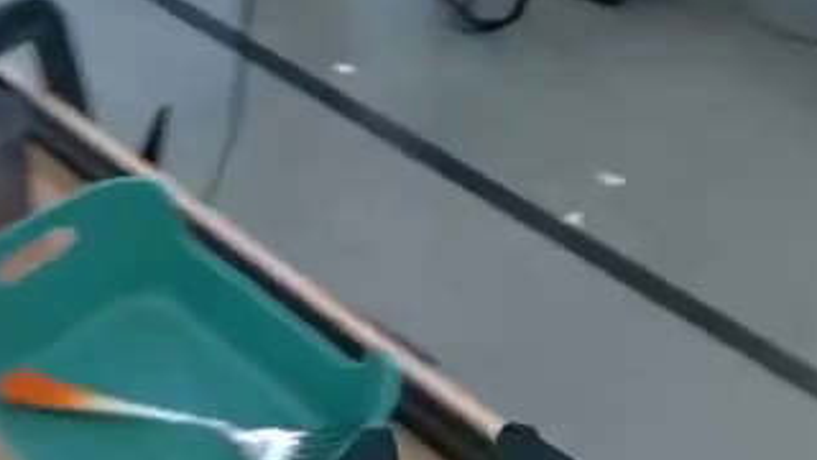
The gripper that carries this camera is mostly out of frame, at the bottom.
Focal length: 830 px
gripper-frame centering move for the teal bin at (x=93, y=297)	left: 166mm / down: 96mm
